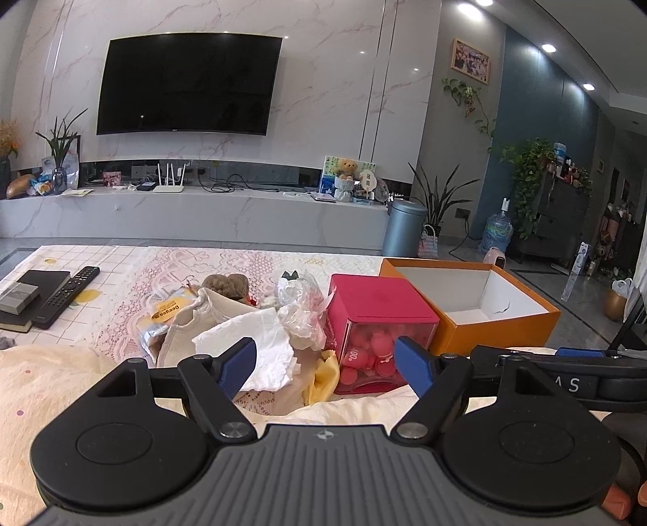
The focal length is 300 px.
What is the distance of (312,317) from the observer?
1.242 feet

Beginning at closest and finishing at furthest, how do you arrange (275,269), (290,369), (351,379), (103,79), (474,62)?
1. (290,369)
2. (351,379)
3. (275,269)
4. (103,79)
5. (474,62)

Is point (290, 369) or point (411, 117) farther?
point (411, 117)

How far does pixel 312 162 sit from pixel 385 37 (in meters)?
1.128

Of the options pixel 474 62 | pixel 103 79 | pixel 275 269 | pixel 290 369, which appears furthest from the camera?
pixel 474 62

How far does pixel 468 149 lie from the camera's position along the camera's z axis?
2204mm

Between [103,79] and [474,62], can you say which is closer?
[103,79]

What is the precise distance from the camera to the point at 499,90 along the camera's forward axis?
201.6 centimetres

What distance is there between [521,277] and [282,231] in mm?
1958

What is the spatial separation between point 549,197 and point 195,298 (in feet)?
10.077

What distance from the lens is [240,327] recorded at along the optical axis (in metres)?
0.347

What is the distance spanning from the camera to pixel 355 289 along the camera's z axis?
15.24 inches

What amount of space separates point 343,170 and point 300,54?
0.883m

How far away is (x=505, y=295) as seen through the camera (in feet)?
1.817

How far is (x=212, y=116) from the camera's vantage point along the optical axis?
161.9 centimetres

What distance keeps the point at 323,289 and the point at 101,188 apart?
192.2cm

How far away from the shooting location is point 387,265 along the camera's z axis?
49.4 centimetres

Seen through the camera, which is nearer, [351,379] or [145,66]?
[351,379]

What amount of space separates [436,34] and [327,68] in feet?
3.257

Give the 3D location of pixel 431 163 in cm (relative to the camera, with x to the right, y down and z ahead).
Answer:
(85.7, -86.7, 220.5)

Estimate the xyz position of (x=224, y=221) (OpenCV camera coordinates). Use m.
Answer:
(-0.623, -0.315, 1.799)

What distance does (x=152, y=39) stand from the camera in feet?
4.127

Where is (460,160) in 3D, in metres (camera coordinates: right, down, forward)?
(1.146, -0.933, 2.241)
